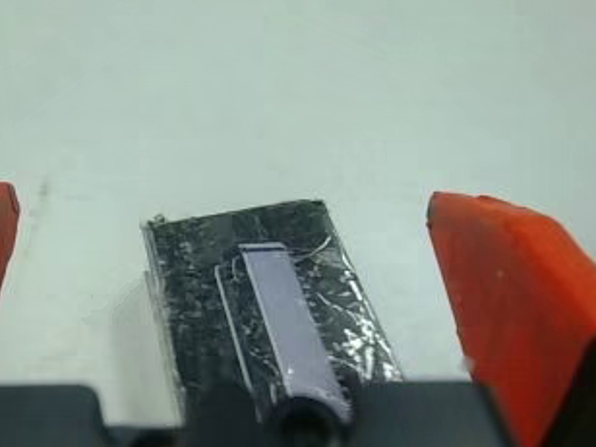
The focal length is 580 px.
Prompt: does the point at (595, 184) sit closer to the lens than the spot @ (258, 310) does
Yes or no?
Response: No.

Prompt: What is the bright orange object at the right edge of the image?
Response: A gripper finger

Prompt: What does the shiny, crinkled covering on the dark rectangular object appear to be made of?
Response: Clear plastic

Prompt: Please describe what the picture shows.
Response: A dark, shiny rectangular object with a narrow pale purple strip on top lies on a whitish surface, with orange gripper fingers on either side.

